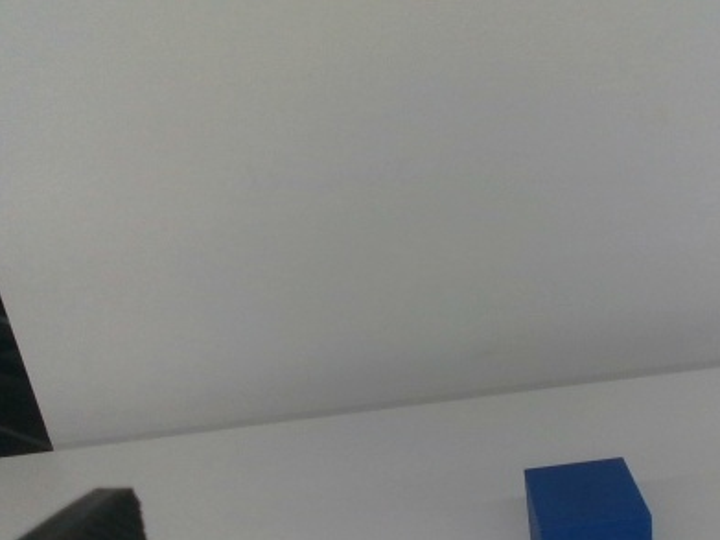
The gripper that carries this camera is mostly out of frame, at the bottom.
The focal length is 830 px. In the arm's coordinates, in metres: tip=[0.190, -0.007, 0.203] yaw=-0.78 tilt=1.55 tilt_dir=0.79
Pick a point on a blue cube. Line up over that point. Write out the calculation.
Blue cube: pixel (584, 504)
Where the gripper would land: below the image
Error right in the image ≈ 0.050 m
Error up in the image ≈ 0.221 m
Image right, in the arm's axes = (cos(yaw), sin(yaw)) = (cos(-0.78), sin(-0.78)) = (0.711, -0.703)
Image up, in the arm's axes = (-sin(yaw), cos(yaw)) = (0.703, 0.711)
Move = error right × image right + error up × image up = 0.050 × (0.711, -0.703) + 0.221 × (0.703, 0.711) = (0.191, 0.122) m
New position = tip + move = (0.190, -0.007) + (0.191, 0.122) = (0.381, 0.115) m
Length of the move = √(0.191² + 0.122²) = 0.227 m
Lined up before moving (within 0.02 m)? 0.227 ≥ 0.02, so no
